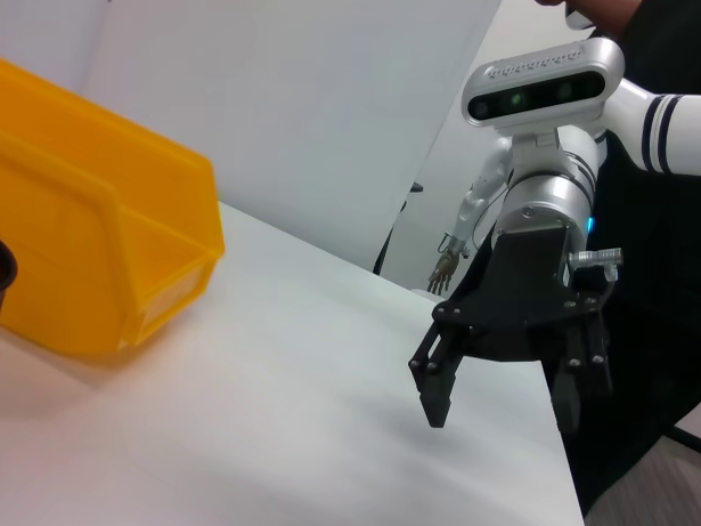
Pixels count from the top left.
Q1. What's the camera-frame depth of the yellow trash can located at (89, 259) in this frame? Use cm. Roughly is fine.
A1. 39 cm

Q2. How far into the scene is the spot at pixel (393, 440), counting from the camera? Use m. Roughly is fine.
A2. 0.50 m

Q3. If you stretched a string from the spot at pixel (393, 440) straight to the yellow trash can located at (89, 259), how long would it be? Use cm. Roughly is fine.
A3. 25 cm

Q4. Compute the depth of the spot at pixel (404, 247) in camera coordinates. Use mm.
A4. 2767 mm

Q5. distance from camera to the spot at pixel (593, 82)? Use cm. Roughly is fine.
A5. 44 cm

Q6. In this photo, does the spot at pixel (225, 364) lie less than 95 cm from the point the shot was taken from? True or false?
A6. True

